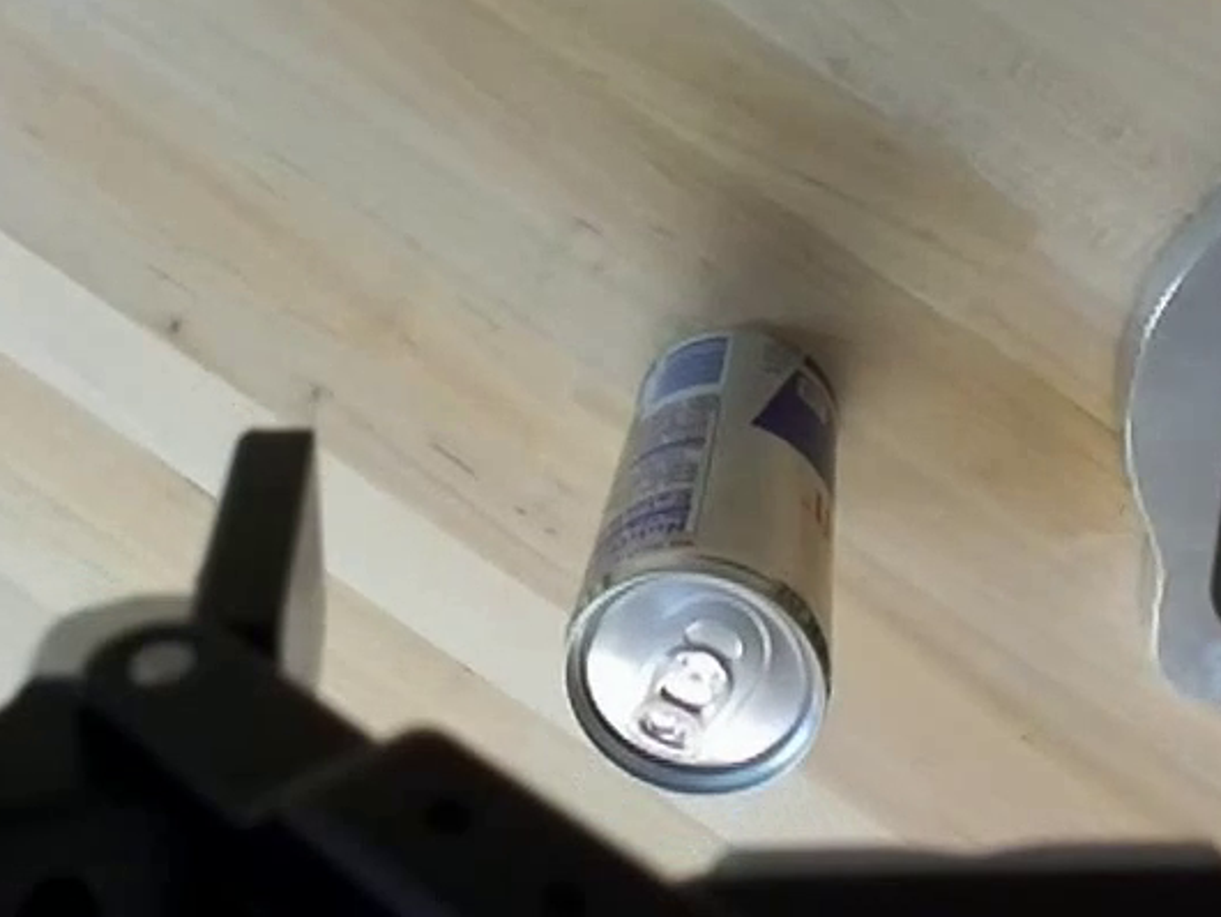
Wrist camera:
Q1. What's the actual width across the can? (Unit: cm)
A1. 4.9 centimeters or so.

Q2. Checking: how far is the can from my camera right now? (Unit: cm)
A2. The can sits about 32.7 centimeters away.

